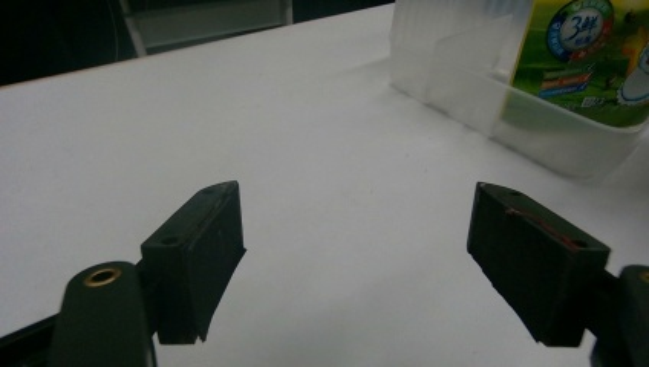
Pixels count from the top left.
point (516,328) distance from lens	0.172 meters
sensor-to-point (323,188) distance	0.244 meters
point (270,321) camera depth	0.172 meters
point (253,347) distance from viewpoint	0.162 meters
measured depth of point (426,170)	0.262 meters
